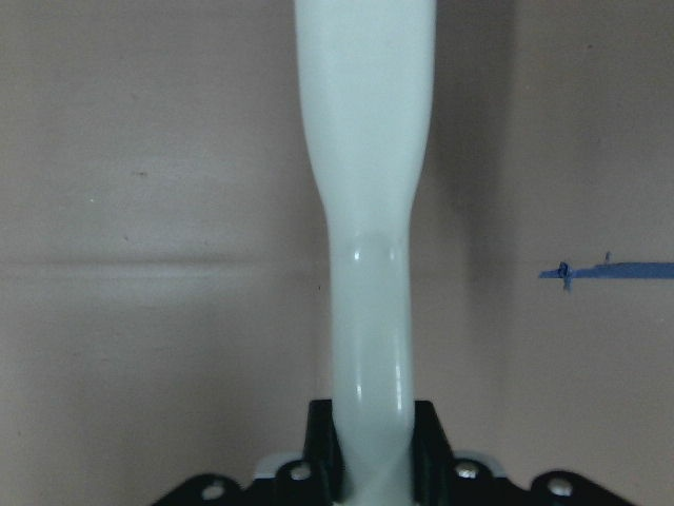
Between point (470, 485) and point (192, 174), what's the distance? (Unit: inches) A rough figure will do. 9in.
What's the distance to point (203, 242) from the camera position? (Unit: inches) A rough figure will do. 12in.
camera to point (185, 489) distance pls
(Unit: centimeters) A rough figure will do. 10cm.
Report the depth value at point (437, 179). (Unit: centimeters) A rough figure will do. 29cm.
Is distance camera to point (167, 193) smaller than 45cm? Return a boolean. True
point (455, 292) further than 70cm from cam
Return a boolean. False
